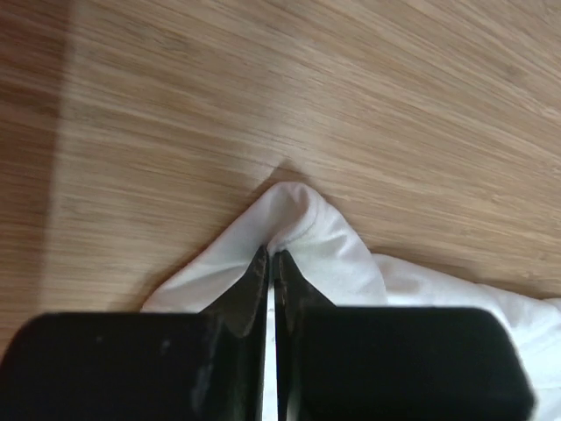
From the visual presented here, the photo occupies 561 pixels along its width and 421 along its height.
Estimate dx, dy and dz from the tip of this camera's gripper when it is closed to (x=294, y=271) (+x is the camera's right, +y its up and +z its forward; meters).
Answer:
(0.008, -0.001, -0.036)

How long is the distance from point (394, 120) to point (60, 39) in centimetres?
11.2

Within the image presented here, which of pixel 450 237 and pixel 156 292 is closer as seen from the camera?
pixel 156 292

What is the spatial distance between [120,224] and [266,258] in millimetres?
55

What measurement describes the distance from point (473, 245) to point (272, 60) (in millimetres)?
156

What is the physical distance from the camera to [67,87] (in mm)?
97

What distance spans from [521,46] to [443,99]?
3.5 centimetres

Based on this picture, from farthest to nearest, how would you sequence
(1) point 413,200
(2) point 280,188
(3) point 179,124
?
(1) point 413,200, (2) point 280,188, (3) point 179,124

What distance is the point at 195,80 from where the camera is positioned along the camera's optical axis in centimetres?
10.6

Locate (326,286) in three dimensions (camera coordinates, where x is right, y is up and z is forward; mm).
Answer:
(20, -33, 156)

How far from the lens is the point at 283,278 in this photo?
106mm

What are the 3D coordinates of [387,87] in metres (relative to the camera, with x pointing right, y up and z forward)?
(0.039, 0.046, 0.126)

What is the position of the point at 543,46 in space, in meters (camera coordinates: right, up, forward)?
(0.104, 0.066, 0.135)

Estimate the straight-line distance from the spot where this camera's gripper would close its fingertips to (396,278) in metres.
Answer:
0.069

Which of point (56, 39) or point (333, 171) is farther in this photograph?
point (333, 171)

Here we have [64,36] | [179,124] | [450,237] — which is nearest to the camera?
[64,36]

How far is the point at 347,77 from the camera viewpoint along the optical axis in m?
0.119

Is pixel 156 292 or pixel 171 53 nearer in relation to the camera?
pixel 171 53

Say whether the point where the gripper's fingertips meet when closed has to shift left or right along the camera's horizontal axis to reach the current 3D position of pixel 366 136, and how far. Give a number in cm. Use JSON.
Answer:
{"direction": "right", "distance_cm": 3.7}

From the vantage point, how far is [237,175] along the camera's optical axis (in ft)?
0.420

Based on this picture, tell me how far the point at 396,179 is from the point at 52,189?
132 mm

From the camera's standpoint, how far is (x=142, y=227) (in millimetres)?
128

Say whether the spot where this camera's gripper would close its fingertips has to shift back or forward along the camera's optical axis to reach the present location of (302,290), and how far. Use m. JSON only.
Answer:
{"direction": "back", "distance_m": 0.054}

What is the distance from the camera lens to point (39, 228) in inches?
4.60

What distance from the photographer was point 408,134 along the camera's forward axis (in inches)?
5.50

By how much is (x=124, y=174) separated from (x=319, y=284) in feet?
0.302

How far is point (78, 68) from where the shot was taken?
0.095m
